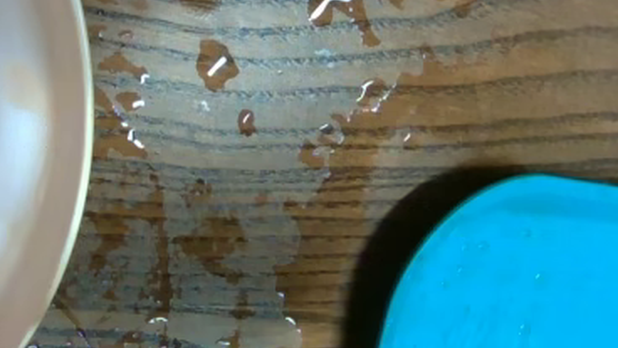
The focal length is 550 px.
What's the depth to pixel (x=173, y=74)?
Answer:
Pixel (x=173, y=74) sits about 5.5 in away.
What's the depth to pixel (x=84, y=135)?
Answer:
Pixel (x=84, y=135) sits about 4.5 in away.
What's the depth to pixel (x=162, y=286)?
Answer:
Pixel (x=162, y=286) sits about 5.9 in away.
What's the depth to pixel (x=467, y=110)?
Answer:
Pixel (x=467, y=110) sits about 6.8 in away.
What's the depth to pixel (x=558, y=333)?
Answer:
Pixel (x=558, y=333) sits about 8.0 in away.
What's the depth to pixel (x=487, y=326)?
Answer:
Pixel (x=487, y=326) sits about 7.5 in away.
